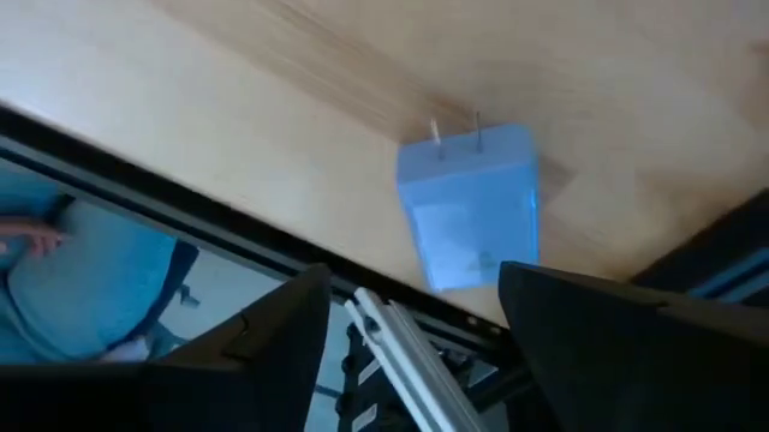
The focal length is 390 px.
**How wide is the blue plug block, for grasping purposes? (in centimeters)**
approx. 4.3 cm

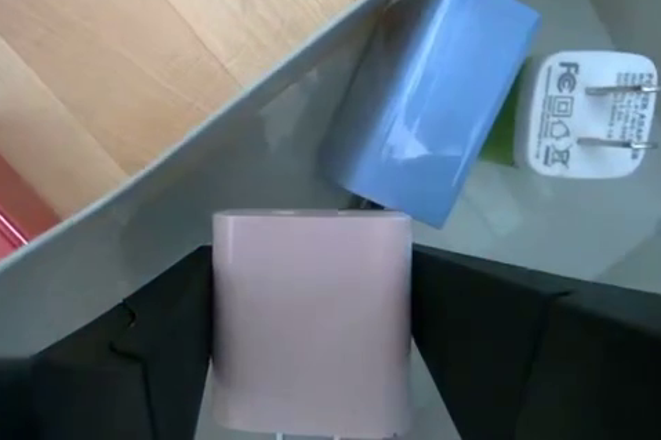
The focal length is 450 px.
**How wide is the white plug, for grasping purposes? (in centimeters)**
approx. 3.2 cm

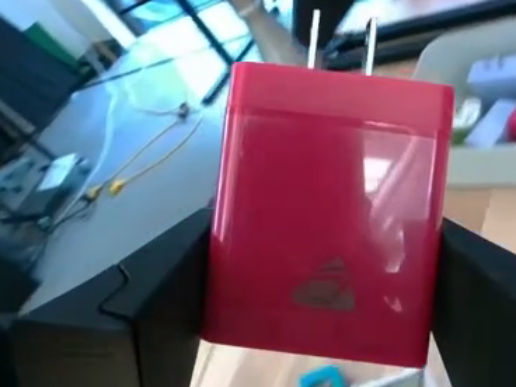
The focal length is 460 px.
**How wide is the red plug block, for grasping purposes? (in centimeters)**
approx. 4.4 cm

